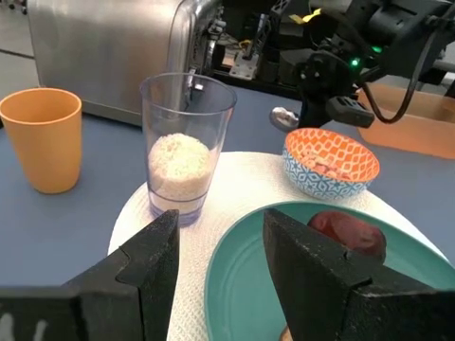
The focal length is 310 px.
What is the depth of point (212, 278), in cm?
25.7
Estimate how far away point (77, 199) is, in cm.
36.1
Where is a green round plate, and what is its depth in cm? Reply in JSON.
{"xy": [243, 311], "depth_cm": 26.2}
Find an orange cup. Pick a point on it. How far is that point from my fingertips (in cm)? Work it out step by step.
Where the fingertips would meet: at (220, 227), depth ≈ 11.0 cm
Orange cup: at (41, 112), depth ≈ 34.9 cm
Forward = object depth - fingertip depth = 34.9 - 11.0 = 23.9 cm
Right of the fingertips ≈ -18.3 cm
Down from the fingertips ≈ -8.9 cm
Total distance = √(forward² + right² + down²) = √(23.9² + (-18.3)² + (-8.9)²) = 31.4 cm
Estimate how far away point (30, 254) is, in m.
0.298
